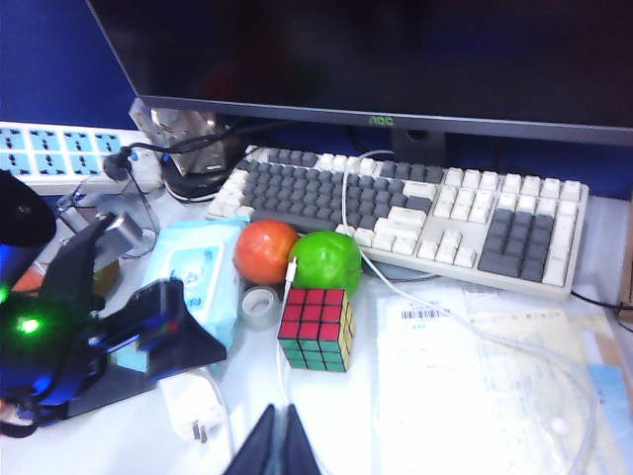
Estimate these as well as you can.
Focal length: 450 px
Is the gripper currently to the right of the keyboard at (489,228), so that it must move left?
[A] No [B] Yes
A
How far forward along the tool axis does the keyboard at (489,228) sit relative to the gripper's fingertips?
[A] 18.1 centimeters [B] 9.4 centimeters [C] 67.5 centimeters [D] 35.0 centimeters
D
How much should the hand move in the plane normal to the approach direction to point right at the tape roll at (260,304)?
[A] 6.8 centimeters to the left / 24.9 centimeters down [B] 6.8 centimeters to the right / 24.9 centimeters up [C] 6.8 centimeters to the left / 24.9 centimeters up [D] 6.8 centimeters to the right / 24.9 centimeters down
A
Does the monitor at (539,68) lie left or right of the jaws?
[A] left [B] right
B
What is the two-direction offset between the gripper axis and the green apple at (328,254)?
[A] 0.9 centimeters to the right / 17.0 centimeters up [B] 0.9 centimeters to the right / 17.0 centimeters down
B
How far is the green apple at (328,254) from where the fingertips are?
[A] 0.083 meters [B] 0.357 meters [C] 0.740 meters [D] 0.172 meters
B
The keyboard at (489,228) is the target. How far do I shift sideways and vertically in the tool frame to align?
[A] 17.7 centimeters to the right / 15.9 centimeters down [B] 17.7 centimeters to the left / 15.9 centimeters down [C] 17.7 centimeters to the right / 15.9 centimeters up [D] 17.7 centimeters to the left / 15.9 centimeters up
A
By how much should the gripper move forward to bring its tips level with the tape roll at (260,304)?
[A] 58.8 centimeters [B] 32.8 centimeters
B
